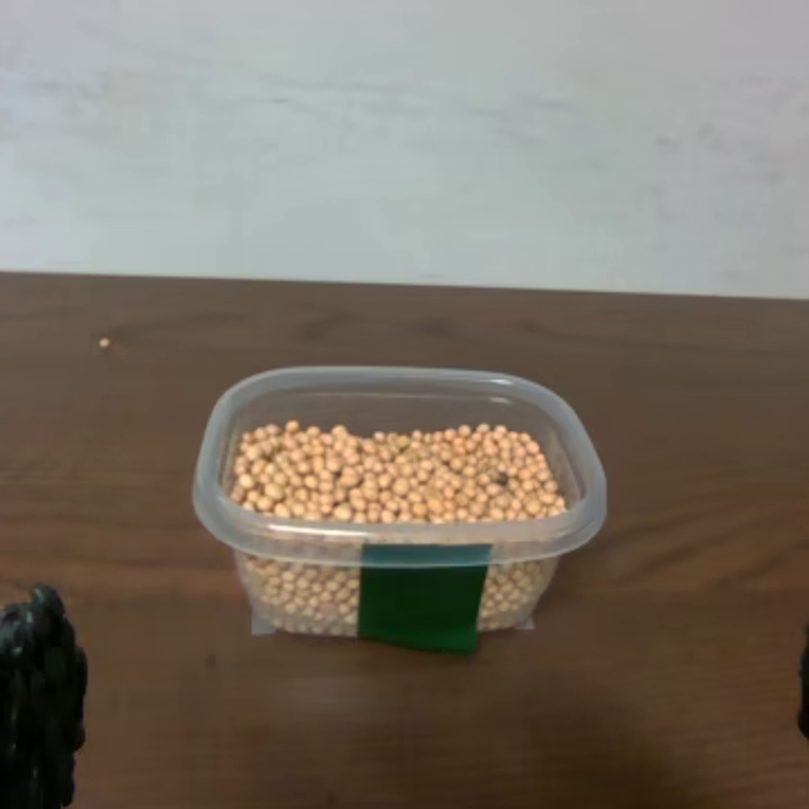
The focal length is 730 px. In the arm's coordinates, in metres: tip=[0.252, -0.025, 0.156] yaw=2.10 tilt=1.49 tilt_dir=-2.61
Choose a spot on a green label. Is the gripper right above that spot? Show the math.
Green label: pixel (423, 596)
Going straight down, the gripper lands: below the picture
Offset right in the picture ~ 0.007 m
Offset up in the picture ~ 0.134 m
Picture right, in the arm's axes = (cos(yaw), sin(yaw)) = (cos(2.10), sin(2.10)) = (-0.505, 0.863)
Picture up, in the arm's axes = (-sin(yaw), cos(yaw)) = (-0.863, -0.505)
Move = offset right * picture right + offset up * picture up = 0.007 * (-0.505, 0.863) + 0.134 * (-0.863, -0.505) = (-0.119, -0.062) m
Target = tip + move = (0.252, -0.025) + (-0.119, -0.062) = (0.133, -0.087) m
Length of the move = sqrt((-0.119)**2 + (-0.062)**2) = 0.134 m
Lined up (within 0.02 m)? 0.134 >= 0.02, so no
